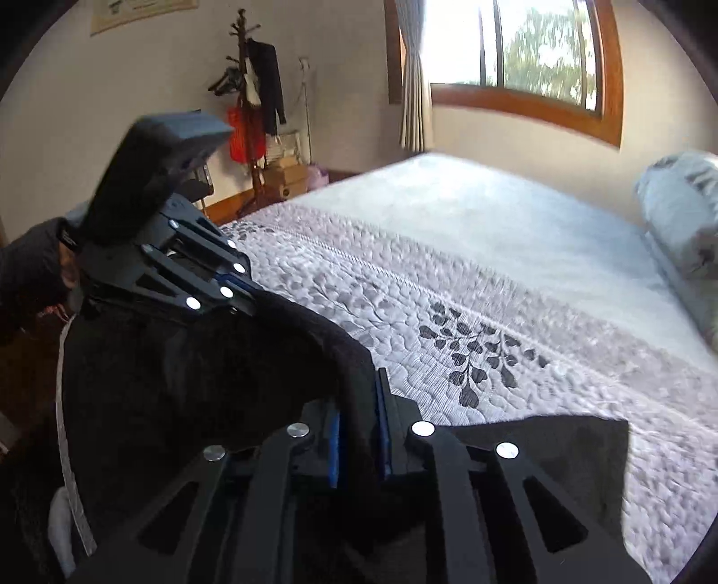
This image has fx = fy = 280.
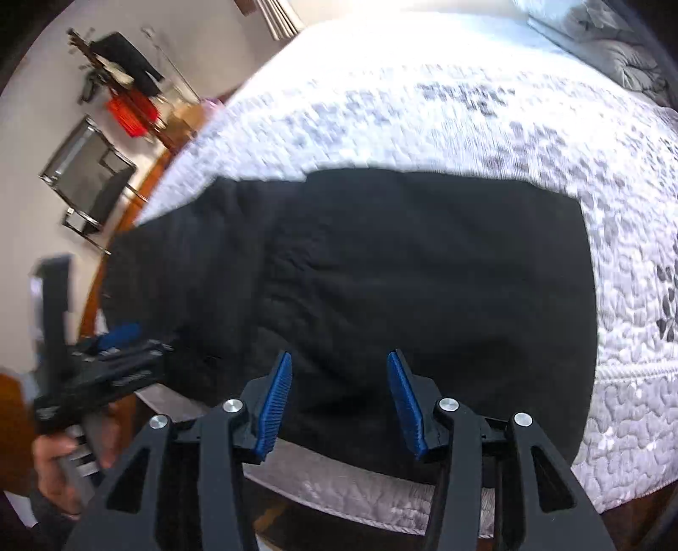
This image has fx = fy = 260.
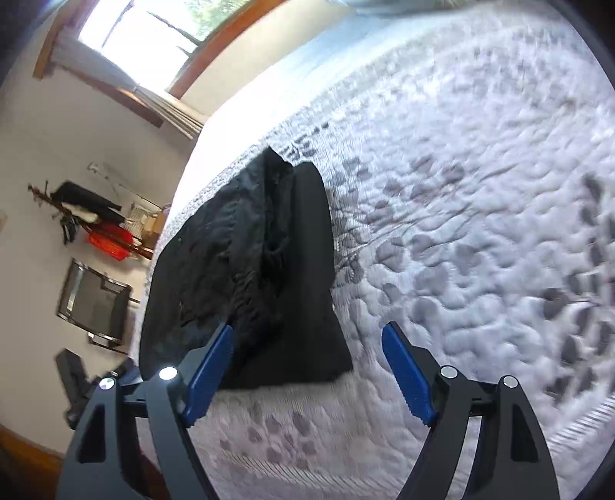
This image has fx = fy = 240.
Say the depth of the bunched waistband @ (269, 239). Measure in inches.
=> approximately 6.3 inches
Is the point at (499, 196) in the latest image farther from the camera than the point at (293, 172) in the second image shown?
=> no
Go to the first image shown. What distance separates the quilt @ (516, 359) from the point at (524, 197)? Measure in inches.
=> approximately 31.9 inches
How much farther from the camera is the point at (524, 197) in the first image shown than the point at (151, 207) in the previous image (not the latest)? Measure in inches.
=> 14.5 inches
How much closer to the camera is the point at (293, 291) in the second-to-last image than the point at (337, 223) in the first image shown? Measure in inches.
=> 17.4 inches
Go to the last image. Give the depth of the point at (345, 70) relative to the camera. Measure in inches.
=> approximately 16.2 inches
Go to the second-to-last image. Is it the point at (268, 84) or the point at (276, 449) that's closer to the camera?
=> the point at (276, 449)
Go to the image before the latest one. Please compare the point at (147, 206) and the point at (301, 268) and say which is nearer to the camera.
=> the point at (301, 268)
